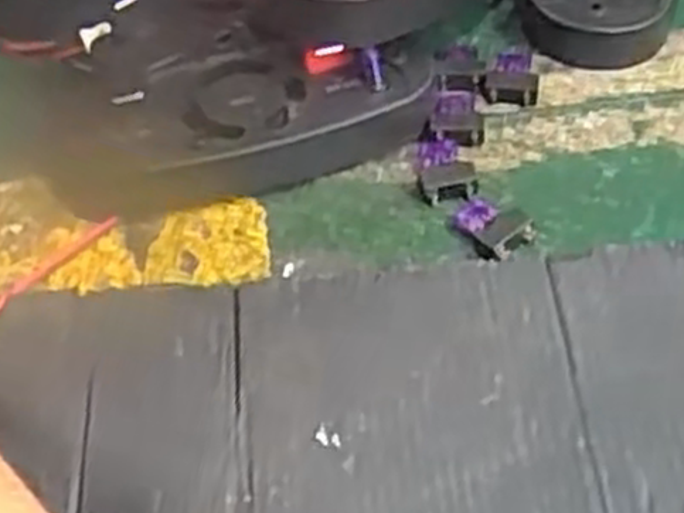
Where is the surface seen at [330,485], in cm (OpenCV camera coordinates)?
(-0.3, 5.3, 26.1)

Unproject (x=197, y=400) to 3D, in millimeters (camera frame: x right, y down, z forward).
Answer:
(-35, 35, 275)

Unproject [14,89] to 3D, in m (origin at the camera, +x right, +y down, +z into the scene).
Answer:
(-0.103, -0.053, 0.358)

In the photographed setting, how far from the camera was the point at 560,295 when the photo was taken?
0.289 m

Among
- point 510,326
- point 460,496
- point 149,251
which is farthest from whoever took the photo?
point 149,251

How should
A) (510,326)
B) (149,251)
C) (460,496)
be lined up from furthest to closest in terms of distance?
(149,251) → (510,326) → (460,496)

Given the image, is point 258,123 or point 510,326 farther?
point 258,123

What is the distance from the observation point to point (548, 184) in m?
0.318

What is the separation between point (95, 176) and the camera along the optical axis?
32.3 cm

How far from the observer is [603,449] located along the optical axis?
0.259 m

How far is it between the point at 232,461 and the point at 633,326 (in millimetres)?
104

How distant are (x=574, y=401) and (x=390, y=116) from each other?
0.338 ft

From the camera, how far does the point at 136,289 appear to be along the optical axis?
30.3cm

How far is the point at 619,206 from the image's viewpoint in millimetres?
309

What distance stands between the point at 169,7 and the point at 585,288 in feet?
0.540

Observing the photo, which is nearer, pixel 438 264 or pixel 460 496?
pixel 460 496

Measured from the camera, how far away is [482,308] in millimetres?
289

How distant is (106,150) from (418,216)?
0.299ft

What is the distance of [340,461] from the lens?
10.38 inches

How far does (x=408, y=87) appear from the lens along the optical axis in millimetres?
325

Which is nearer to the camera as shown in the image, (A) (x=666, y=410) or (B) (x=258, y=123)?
(A) (x=666, y=410)

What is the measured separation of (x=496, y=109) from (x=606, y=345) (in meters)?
0.095

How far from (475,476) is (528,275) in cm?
6.1
